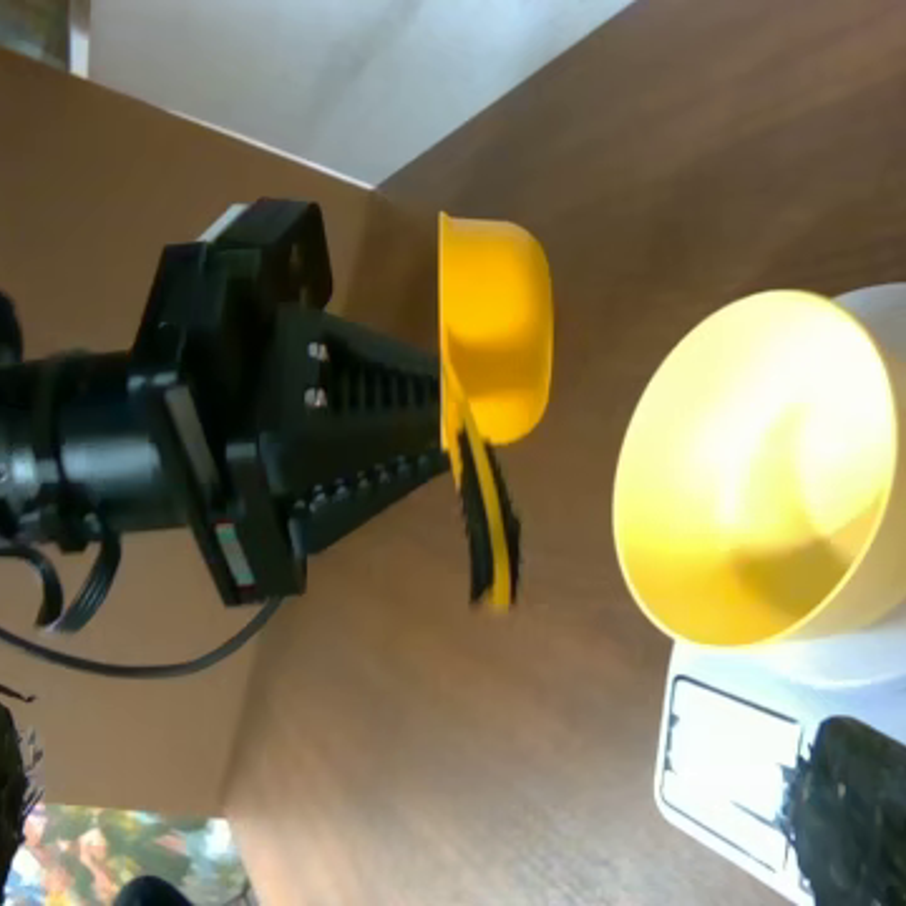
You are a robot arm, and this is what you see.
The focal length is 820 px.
end effector tip to the pale-yellow bowl near (x=788, y=461) distance: 247 mm.
